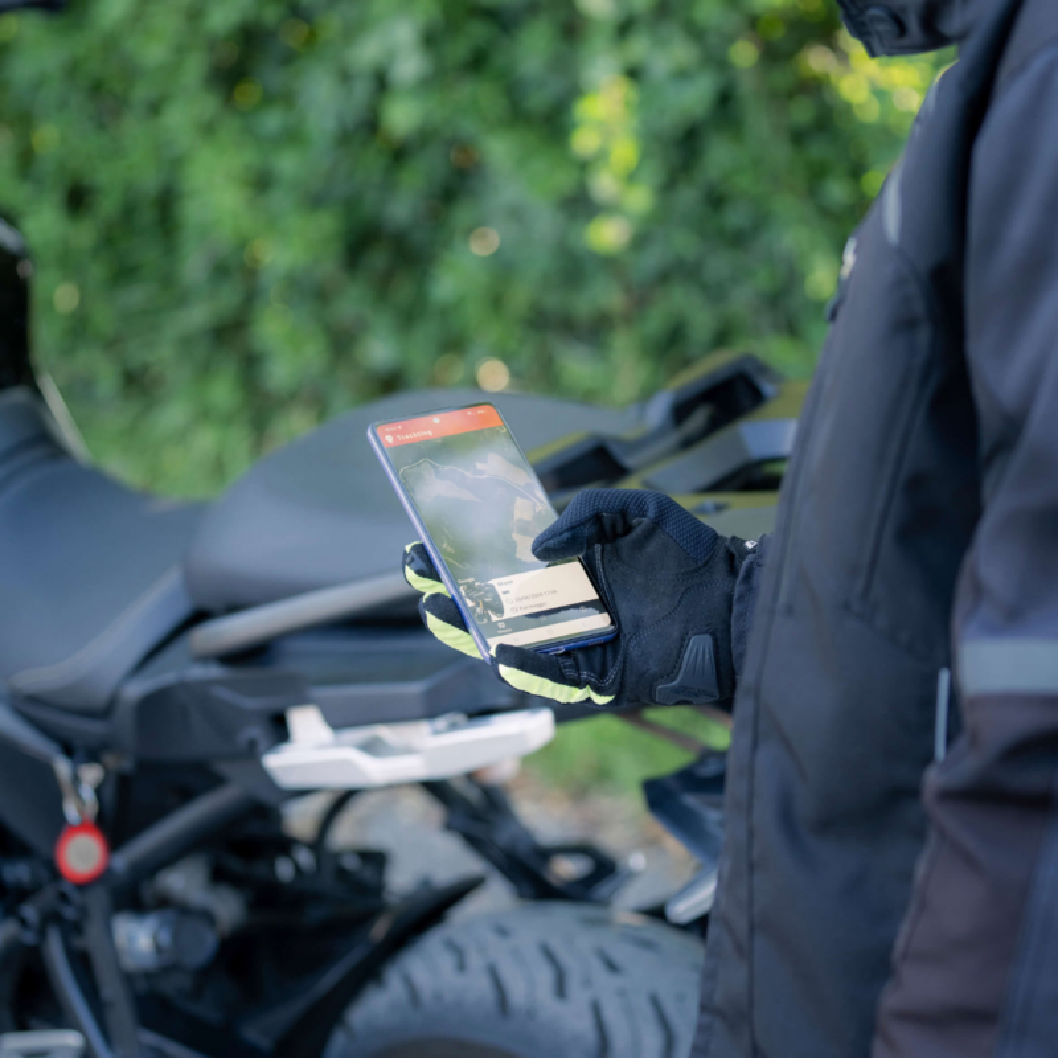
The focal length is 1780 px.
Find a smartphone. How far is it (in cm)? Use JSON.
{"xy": [489, 530], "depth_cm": 110.9}
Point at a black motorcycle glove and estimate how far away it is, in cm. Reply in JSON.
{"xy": [638, 595], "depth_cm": 109.6}
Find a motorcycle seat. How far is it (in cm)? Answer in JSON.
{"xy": [339, 500], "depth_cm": 126.8}
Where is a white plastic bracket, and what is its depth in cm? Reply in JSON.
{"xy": [398, 747], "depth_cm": 123.5}
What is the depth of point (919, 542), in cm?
85.2
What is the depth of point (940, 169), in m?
0.820
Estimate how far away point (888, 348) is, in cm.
83.9
